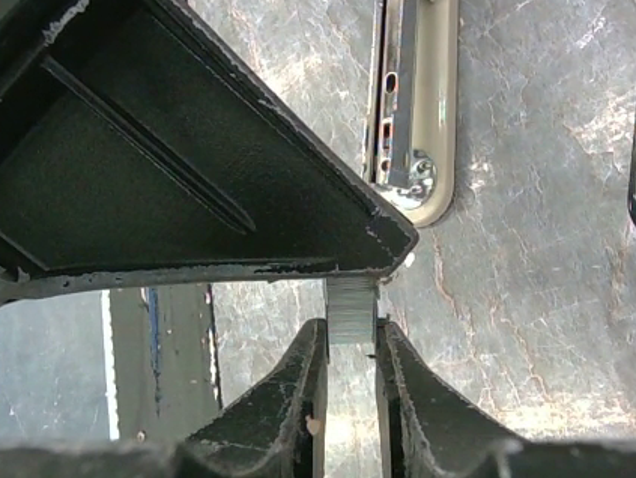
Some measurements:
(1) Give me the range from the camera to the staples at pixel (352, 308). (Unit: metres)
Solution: Depth: 0.138 metres.
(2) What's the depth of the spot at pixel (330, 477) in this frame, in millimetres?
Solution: 303 millimetres, roughly.
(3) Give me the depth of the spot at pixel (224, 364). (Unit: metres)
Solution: The spot at pixel (224, 364) sits about 0.365 metres away.
